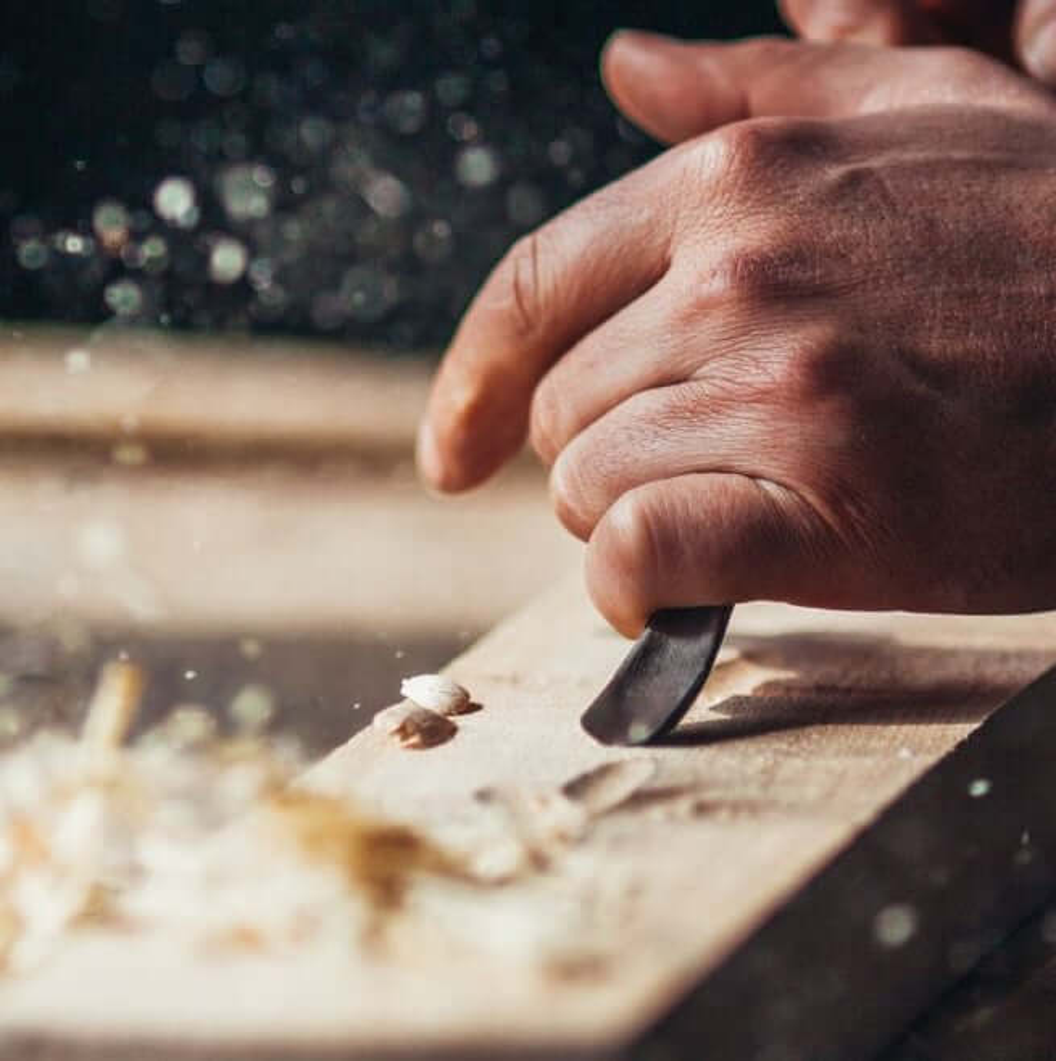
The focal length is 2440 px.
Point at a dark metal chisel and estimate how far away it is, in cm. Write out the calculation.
Location: (658, 676)
Opposite edges: (602, 742), (719, 605)
Apparent size = sqrt((719 - 602)**2 + (742 - 605)**2) = 180 px
True size ~ 3.6 cm
Distance = focal length * true size / apparent size = 2440 * 3.6 / 180 = 48.8 cm
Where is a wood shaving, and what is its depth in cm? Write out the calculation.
Location: (415, 726)
Opposite edges: (374, 718), (455, 732)
Apparent size = sqrt((455 - 374)**2 + (732 - 718)**2) = 82 px
True size ~ 1.6 cm
Distance = focal length * true size / apparent size = 2440 * 1.6 / 82 = 47.6 cm
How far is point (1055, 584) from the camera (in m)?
0.511
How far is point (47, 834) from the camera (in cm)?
45.3
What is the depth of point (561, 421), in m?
0.537
